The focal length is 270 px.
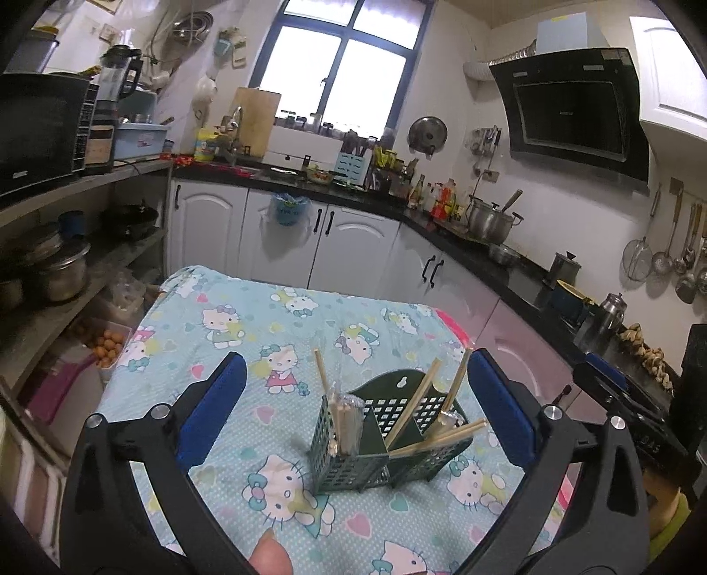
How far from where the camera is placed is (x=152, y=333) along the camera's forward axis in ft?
1.277

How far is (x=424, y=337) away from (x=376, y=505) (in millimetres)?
444

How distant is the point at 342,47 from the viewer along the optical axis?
1.442 metres

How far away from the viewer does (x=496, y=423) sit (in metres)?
0.079

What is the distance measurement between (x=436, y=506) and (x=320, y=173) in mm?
1638

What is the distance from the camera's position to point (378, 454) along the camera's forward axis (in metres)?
0.230

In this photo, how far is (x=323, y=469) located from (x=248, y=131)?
5.958 ft

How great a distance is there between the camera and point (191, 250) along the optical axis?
1.253 metres

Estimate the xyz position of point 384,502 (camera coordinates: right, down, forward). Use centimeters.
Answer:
(4.0, 27.9, 26.0)

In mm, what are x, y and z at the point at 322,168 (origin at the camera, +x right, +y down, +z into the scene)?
(-202, -760, 1717)

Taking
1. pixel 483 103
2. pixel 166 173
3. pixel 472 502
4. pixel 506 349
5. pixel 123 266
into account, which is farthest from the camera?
pixel 483 103

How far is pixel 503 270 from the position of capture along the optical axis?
33.94 inches

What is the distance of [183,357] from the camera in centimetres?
37.7

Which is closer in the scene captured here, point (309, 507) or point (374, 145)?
point (309, 507)

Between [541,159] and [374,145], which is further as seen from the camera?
[374,145]

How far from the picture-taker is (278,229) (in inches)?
51.81

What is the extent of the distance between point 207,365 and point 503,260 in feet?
3.217

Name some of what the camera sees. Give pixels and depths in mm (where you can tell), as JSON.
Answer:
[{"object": "shelf", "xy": [110, 264]}, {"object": "dark green perforated utensil holder", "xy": [354, 465], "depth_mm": 231}, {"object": "cloth-covered table", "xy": [230, 319], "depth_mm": 507}]
